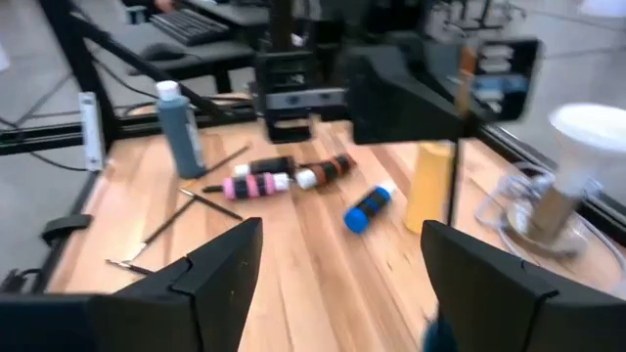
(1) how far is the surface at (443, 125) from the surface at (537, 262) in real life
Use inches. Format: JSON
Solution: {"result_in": 14.4}
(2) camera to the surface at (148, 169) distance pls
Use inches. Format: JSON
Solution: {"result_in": 22.7}
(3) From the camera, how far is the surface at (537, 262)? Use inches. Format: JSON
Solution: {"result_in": 15.8}
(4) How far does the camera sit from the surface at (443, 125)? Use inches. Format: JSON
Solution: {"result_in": 5.7}
